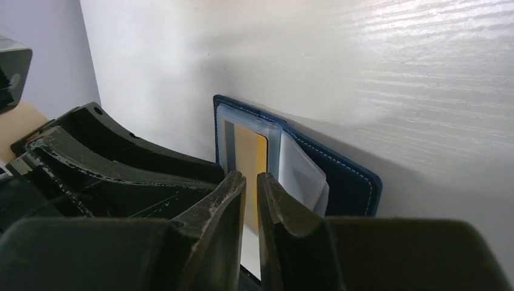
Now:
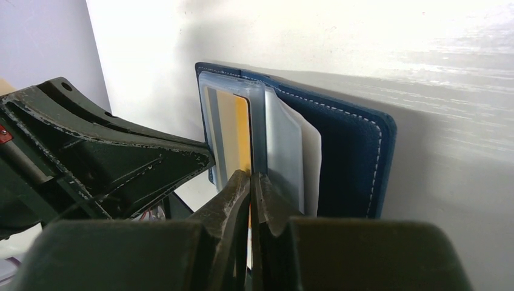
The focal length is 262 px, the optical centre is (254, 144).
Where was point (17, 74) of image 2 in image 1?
hidden
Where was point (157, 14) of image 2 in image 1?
[172, 45]
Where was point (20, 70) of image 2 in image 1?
hidden
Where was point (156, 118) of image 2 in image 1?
[160, 137]
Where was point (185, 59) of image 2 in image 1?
[200, 89]
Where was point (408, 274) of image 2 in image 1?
on the gripper
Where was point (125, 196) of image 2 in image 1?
hidden
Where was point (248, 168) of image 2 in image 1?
hidden
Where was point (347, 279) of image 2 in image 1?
on the gripper
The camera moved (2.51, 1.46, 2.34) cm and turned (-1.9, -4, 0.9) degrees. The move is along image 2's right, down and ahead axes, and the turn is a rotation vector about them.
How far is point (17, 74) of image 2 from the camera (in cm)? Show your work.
Same point in image 1: hidden, so can't triangulate
Depth by eye ≈ 52.5 cm
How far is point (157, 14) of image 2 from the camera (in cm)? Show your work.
Same point in image 1: (172, 45)
Lens distortion: small
With the camera's turn undone = (172, 45) rotated by (1.9, 4, -0.9) degrees = (189, 38)
Parallax in x = 189 − 157 = 32 px
Pixels from centre = 189 − 254 = -65 px
Depth = (focal length × move right − pixels from centre × move ahead) / parallax = (262 × 2.51 − (-65) × 2.34) / 32 = (657.62 − (-152.1)) / 32 = 809.72 / 32 = 25.3 cm
